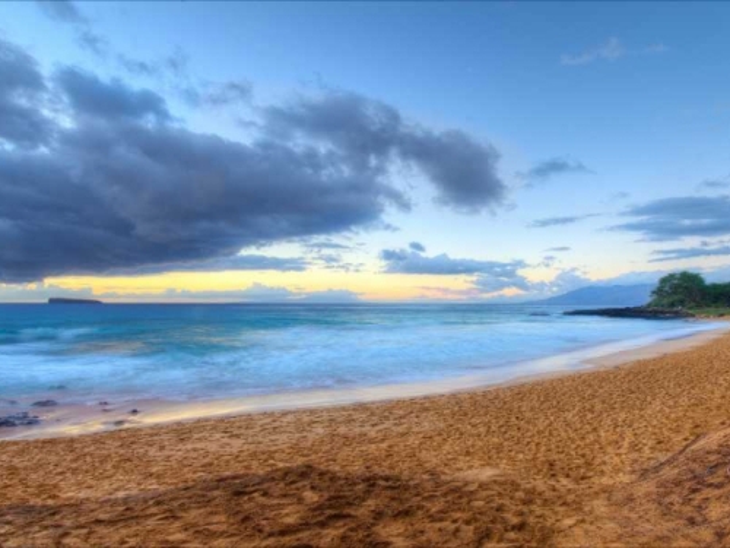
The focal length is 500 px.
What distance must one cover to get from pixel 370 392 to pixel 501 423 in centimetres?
638

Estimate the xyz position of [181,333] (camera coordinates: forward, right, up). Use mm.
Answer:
(46281, -16627, -5488)

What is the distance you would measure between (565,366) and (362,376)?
8.39 meters

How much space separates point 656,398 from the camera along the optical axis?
38.3 ft

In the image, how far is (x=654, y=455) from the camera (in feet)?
22.9

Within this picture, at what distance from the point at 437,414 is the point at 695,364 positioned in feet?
39.2

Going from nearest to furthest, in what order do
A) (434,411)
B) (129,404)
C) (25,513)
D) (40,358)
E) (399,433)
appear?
1. (25,513)
2. (399,433)
3. (434,411)
4. (129,404)
5. (40,358)

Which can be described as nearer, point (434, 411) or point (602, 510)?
point (602, 510)

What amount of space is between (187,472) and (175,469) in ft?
1.09

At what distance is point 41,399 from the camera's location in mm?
16602

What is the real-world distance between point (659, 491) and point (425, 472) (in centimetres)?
276

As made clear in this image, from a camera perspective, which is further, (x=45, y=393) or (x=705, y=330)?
(x=705, y=330)

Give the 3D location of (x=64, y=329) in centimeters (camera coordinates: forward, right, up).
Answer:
(5553, -3251, -607)

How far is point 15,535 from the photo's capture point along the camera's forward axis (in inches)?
200

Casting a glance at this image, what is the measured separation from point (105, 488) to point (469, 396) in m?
9.07

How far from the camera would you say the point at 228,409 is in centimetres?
1354

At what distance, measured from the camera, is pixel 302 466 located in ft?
21.7

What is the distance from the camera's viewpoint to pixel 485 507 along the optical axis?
5254 millimetres

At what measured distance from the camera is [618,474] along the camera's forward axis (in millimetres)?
6295

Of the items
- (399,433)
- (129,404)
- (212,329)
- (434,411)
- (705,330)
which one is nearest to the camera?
(399,433)

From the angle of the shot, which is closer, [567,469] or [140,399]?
[567,469]

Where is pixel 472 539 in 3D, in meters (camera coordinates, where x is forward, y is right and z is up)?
(4.52, 0.97, -2.40)

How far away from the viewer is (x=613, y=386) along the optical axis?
13782 mm
